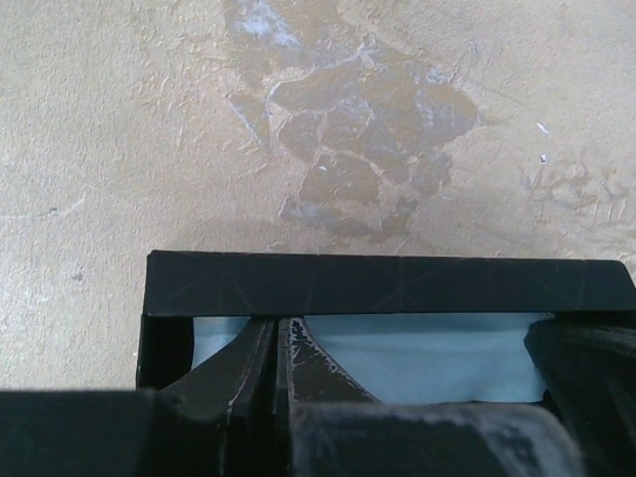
Q: Measure how far the case at x=391, y=285 and the light blue cloth at x=438, y=355 are from each other. A rough figure will do.
A: approx 4 centimetres
Q: camera to the light blue cloth at x=438, y=355 distance pls
A rough figure will do.
A: Its depth is about 16 centimetres.
Q: depth check: the spot at pixel x=70, y=190 vs the spot at pixel x=501, y=148, which is farther
A: I'd go with the spot at pixel x=501, y=148.
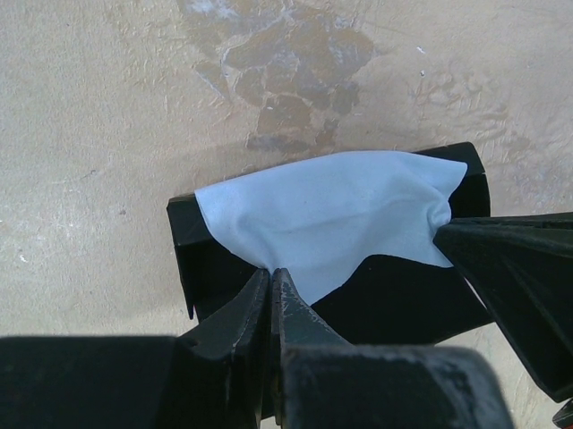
Q: Measure how far the light blue cloth at x=331, y=214 and the spot at pixel x=438, y=262 are from each other. A rough figure will do.
A: approx 7 centimetres
Q: camera to the spot at pixel x=141, y=96 distance pls
A rough figure will do.
A: Its depth is about 16 centimetres.
